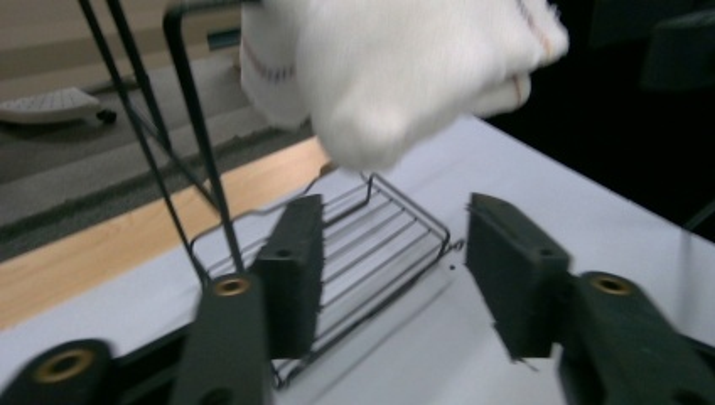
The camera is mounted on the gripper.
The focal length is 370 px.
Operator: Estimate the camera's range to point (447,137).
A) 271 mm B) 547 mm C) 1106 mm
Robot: B) 547 mm
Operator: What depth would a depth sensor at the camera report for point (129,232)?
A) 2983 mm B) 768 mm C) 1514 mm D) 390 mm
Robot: D) 390 mm
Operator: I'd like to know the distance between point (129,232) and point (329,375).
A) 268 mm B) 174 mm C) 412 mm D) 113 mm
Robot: A) 268 mm
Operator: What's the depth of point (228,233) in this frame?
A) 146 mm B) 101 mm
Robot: A) 146 mm
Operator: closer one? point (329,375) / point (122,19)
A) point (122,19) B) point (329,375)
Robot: A) point (122,19)
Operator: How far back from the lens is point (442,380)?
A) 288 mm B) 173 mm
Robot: A) 288 mm
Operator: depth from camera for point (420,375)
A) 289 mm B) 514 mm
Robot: A) 289 mm
